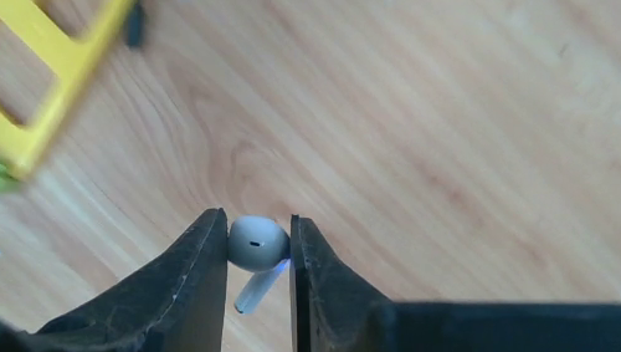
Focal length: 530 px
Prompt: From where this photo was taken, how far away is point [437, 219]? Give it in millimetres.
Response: 328 mm

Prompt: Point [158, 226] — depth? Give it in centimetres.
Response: 29.6 cm

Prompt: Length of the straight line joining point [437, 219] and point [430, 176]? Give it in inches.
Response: 1.0 in

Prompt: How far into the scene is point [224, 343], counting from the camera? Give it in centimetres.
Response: 30.2 cm

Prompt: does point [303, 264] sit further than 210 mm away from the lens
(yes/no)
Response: no

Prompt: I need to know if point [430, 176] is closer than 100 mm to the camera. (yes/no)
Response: no

